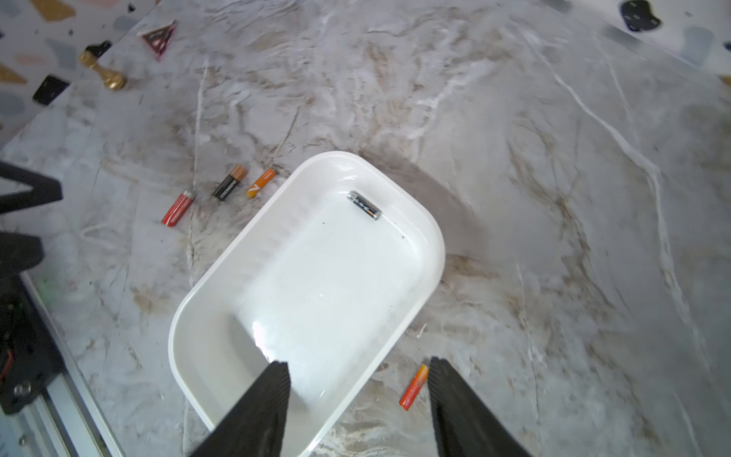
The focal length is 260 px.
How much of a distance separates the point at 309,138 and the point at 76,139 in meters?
0.361

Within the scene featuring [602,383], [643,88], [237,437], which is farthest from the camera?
[643,88]

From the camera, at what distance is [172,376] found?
28.6 cm

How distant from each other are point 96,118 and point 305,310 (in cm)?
42.7

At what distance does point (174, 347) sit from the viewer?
0.741ft

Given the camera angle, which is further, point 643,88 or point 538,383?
point 643,88

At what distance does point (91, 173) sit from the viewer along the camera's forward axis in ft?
1.195

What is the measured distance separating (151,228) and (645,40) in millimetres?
660

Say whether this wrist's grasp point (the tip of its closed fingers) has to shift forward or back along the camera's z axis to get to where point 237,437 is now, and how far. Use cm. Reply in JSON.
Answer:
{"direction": "back", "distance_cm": 3.4}

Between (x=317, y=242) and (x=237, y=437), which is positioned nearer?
(x=237, y=437)

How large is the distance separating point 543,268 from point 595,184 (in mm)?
106

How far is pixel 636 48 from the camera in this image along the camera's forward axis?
30.7cm

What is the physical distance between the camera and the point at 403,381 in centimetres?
25.5

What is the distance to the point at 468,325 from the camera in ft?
0.852

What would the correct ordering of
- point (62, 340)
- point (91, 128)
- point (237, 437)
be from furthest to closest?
point (91, 128)
point (62, 340)
point (237, 437)

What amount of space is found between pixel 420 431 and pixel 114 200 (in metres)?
0.459

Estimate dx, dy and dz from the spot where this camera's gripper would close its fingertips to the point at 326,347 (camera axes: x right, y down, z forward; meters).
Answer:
(-0.036, 0.068, 0.174)

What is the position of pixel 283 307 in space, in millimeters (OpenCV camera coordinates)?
(-86, 84, 286)

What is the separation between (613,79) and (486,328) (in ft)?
1.013

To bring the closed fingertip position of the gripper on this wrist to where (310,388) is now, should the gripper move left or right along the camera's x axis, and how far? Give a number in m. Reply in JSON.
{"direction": "left", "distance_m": 0.051}

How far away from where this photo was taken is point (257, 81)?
1.188 ft

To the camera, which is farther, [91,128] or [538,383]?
[91,128]

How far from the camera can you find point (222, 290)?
267mm

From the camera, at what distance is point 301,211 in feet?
0.964

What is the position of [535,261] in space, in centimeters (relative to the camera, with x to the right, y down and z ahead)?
(18.2, 3.4, 26.5)

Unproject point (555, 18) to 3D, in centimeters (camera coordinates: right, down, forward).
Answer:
(24.9, -24.8, 32.6)

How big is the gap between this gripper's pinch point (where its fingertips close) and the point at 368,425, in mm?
203
